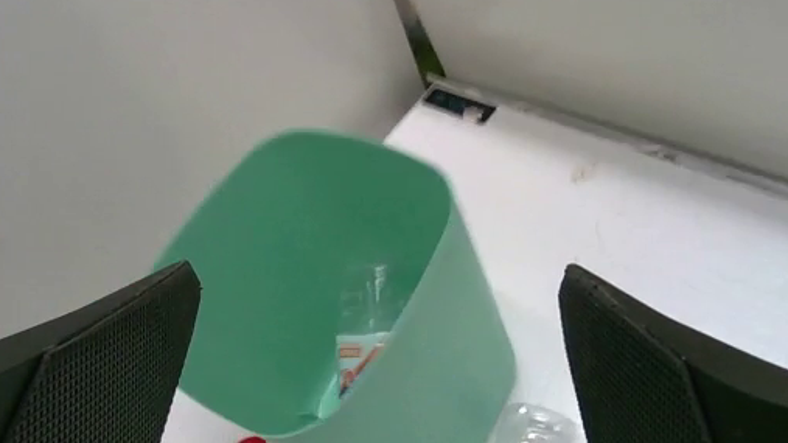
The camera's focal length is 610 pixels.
Give the lateral move that would center the gripper on the mint-green bin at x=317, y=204.
Answer: Compared with the fingertips, the mint-green bin sits off to the side by 7.0 centimeters to the left.
remaining fingertip advance to the mint-green bin?
Answer: The forward distance from the fingertips along the gripper's axis to the mint-green bin is 25.7 centimeters.
